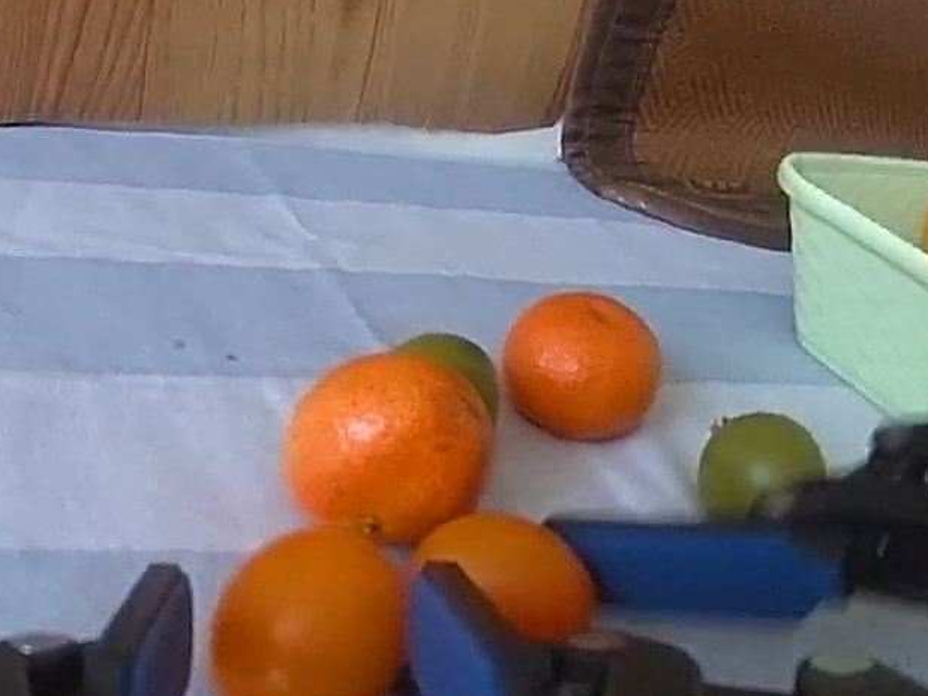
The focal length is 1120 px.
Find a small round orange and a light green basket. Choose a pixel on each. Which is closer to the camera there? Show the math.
Small round orange: pixel (585, 365), depth ≈ 25.1 cm
Light green basket: pixel (901, 324), depth ≈ 28.9 cm
Compare the depths: 25.1 < 28.9
Closer: small round orange
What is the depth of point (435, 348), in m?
0.239
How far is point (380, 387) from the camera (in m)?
0.202
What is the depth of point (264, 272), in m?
0.316
